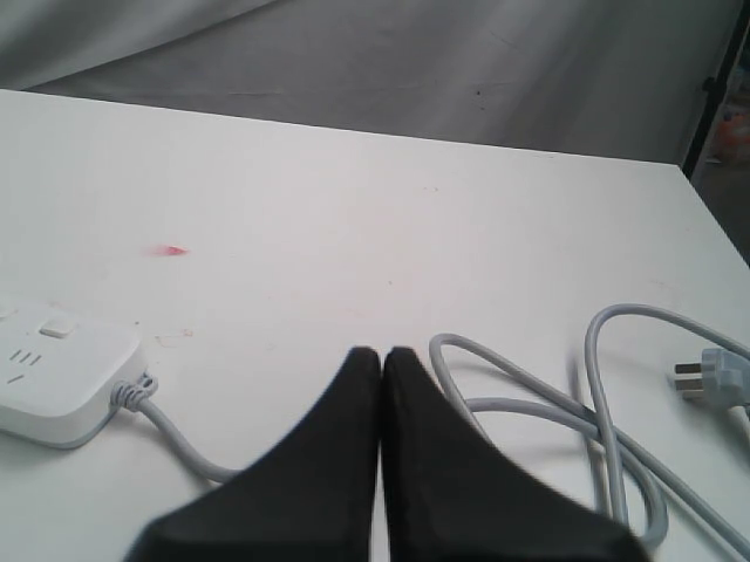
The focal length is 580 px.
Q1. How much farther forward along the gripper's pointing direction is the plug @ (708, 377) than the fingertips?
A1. Approximately 20.4 cm.

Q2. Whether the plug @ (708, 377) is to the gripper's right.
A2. Yes.

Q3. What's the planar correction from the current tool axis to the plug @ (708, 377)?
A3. 20.4 cm to the right and 12.0 cm down.

